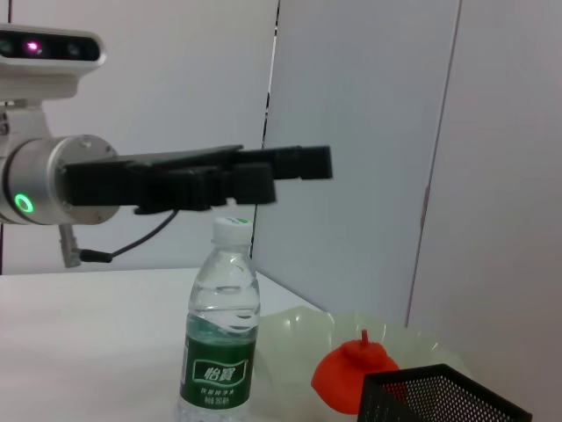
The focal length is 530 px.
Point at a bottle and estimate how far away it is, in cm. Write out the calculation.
Position in the image: (219, 333)
Opposite edges: (187, 317), (258, 324)
Size in the image = √((258 − 187)² + (324 − 317)²) = 71 px
True size ≈ 5.7 cm
Depth = focal length × true size ÷ size in the image = 530 × 5.7 ÷ 71 = 42.5 cm
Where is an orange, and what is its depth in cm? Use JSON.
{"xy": [356, 374], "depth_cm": 47.0}
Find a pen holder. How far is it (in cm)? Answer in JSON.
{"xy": [440, 396], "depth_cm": 37.0}
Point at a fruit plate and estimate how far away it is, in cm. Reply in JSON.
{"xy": [299, 324], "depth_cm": 59.2}
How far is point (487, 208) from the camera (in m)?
0.55
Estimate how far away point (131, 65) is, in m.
0.81
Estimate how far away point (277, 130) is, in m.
0.91
